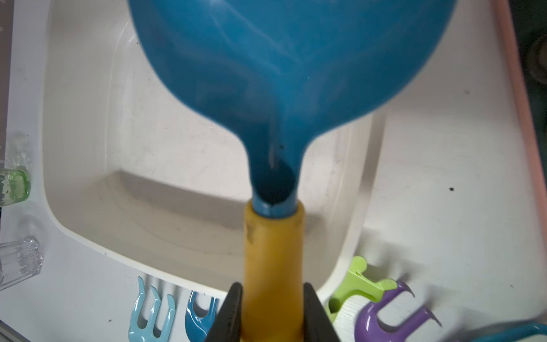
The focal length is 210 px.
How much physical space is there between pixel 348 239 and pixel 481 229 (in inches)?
5.45

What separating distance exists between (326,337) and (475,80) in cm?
23.8

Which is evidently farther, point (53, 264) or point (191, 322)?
point (53, 264)

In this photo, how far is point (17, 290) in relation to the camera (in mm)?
404

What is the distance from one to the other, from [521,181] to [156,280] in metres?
0.417

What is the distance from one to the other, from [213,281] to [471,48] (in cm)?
29.8

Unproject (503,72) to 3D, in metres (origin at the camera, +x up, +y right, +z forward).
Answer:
(0.078, 0.195, 0.186)

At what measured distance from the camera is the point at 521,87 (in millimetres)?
173

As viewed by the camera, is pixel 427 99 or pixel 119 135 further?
pixel 119 135

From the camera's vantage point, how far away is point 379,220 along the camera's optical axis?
218mm

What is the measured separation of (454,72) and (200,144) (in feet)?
0.885

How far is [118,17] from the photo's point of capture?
0.893 ft

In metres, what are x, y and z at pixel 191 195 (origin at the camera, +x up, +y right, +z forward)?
(-0.029, -0.106, 0.277)

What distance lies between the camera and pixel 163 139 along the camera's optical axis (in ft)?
0.943

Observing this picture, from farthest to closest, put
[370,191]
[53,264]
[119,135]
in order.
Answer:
[53,264] > [119,135] > [370,191]

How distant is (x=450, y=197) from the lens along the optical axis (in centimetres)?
20.0

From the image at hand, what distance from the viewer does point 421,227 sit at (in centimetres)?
20.7

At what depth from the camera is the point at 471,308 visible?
19.9 centimetres

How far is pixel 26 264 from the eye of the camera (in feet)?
1.190

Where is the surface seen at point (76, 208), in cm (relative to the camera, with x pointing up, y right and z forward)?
(-4.3, -24.2, 26.0)

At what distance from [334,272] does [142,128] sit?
0.295 meters

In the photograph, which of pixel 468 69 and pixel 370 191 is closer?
pixel 370 191

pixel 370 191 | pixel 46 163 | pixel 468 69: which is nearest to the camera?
pixel 370 191
